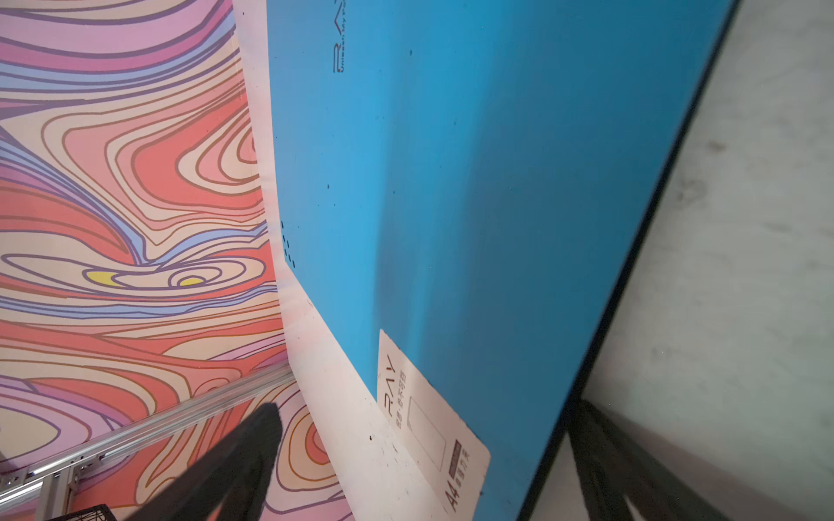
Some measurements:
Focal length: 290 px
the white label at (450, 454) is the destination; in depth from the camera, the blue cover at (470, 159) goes farther
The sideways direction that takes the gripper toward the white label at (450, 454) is right.
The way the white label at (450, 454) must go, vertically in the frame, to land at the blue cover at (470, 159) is up.
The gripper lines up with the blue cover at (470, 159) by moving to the right.
